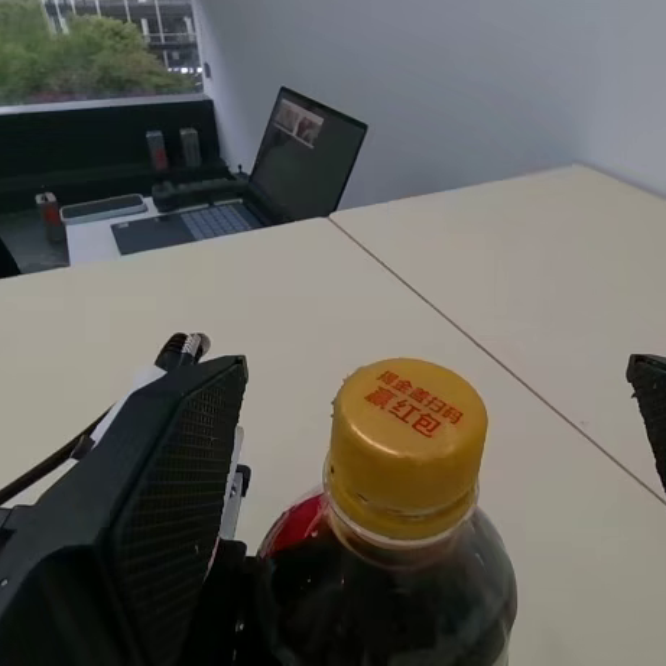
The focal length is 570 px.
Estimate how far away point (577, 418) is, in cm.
36.9
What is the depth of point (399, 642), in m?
0.102
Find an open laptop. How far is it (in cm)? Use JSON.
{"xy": [304, 152], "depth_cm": 96.7}
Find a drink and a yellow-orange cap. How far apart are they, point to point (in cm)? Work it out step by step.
Drink: at (402, 595), depth ≈ 10.2 cm
Yellow-orange cap: at (405, 428), depth ≈ 9.1 cm
Gap in the image plane ≈ 3.2 cm
Depth gap = 10.2 − 9.1 = 1.1 cm
Straight-line distance = √(gap in the image plane² + depth gap²) = √(3.2² + 1.1²) = 3.4 cm
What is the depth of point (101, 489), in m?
0.061
